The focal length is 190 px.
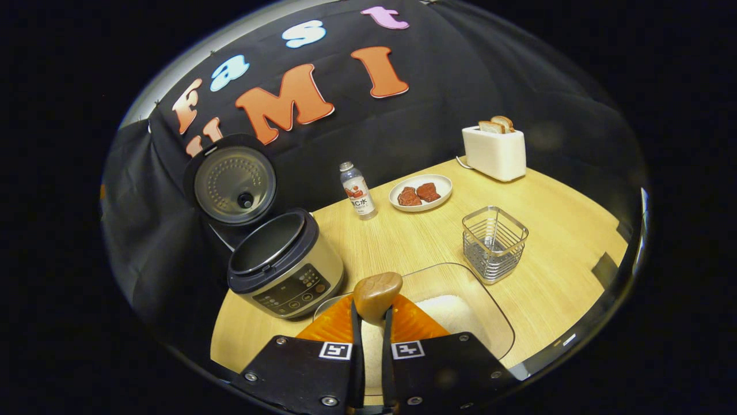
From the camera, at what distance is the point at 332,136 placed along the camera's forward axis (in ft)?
2.130

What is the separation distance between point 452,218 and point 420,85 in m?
0.612

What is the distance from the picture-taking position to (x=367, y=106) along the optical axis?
23.52 inches

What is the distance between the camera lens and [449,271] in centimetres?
28.1

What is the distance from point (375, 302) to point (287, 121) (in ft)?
2.448

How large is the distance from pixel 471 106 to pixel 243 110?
990 millimetres

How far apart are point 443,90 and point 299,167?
71.7 centimetres

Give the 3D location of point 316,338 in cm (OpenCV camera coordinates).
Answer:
(-2.9, 7.7, 7.4)

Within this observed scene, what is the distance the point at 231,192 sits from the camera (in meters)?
0.346

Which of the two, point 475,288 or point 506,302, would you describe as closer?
point 506,302

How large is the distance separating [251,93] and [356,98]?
446mm

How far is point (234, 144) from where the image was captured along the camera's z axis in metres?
0.282

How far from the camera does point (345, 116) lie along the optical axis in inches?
24.08

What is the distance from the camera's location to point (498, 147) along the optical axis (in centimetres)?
37.8

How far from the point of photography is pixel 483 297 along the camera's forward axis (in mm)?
210

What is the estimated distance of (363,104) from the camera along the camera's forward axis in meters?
0.591

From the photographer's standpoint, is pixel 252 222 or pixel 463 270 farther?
pixel 252 222

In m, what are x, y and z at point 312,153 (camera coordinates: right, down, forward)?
(-0.230, -0.270, 0.673)

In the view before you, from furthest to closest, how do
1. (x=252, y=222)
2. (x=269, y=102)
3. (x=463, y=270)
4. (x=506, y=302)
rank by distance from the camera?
1. (x=269, y=102)
2. (x=252, y=222)
3. (x=463, y=270)
4. (x=506, y=302)

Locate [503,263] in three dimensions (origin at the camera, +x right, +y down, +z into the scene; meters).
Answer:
(0.198, 0.085, 0.209)

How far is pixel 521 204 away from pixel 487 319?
0.333 meters

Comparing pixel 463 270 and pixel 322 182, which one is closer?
pixel 463 270

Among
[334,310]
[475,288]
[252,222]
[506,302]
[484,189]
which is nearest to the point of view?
[334,310]
